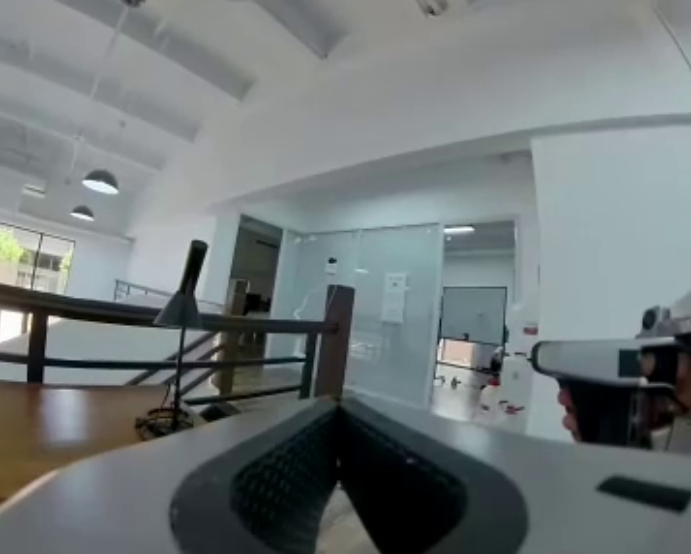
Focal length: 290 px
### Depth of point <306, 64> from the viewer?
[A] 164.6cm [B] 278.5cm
B

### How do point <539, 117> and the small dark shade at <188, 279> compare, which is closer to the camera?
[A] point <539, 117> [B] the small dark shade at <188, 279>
B

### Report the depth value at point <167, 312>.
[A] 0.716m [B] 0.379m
A

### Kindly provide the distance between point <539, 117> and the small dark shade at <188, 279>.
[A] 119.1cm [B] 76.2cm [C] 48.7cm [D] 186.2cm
D

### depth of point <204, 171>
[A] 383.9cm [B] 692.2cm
A

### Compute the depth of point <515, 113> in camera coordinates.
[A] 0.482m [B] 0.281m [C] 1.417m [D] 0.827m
C

